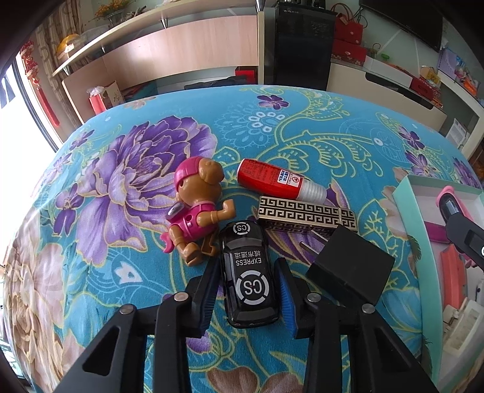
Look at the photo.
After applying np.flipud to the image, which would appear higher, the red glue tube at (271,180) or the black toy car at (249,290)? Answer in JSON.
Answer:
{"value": "the black toy car"}
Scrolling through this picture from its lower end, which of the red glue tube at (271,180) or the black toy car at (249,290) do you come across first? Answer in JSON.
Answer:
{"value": "the black toy car"}
